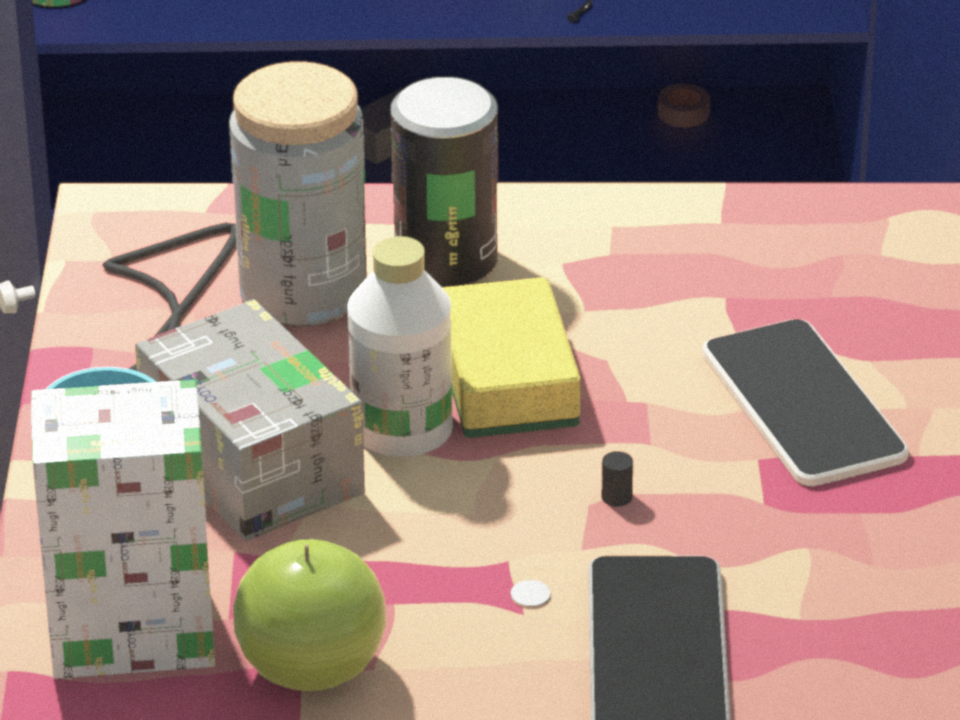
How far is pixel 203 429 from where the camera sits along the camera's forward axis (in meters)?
2.166

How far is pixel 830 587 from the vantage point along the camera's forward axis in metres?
2.134

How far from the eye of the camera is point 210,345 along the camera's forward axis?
2210 mm

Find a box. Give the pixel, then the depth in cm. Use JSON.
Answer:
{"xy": [263, 418], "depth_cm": 215.2}

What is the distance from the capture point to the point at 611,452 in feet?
7.191

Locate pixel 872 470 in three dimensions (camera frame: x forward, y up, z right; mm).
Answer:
(2217, -66, 233)

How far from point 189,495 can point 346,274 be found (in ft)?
1.150

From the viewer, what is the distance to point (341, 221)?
230.0 cm

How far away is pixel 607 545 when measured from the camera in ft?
7.105

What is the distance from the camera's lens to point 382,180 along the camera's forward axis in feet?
12.061

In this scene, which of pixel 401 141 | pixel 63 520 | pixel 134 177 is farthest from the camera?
pixel 134 177

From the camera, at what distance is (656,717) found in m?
2.033

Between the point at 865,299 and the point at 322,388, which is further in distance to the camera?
the point at 865,299

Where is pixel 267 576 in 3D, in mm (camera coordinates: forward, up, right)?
(2031, -118, -115)

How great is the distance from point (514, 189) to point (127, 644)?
0.530 m

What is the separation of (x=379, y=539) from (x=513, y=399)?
130 millimetres

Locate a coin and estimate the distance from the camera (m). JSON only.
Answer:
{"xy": [530, 594], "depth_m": 2.127}

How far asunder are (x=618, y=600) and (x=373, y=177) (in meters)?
1.610

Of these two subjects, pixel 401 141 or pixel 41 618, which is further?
pixel 401 141
